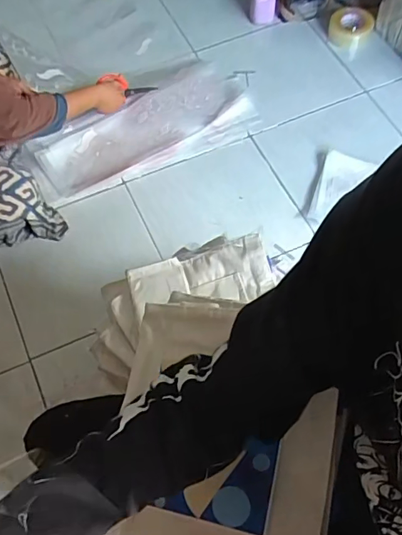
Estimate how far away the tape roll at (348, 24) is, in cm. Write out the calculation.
Opposite edges: (328, 26), (374, 26)
True size ≈ 13.7 cm
Size in pixels = 374 - 328 = 46 px
Focal length ≈ 490 px
Distance from the camera = focal length · true size / size in pixels = 490 · 13.7 / 46 = 145.9 cm
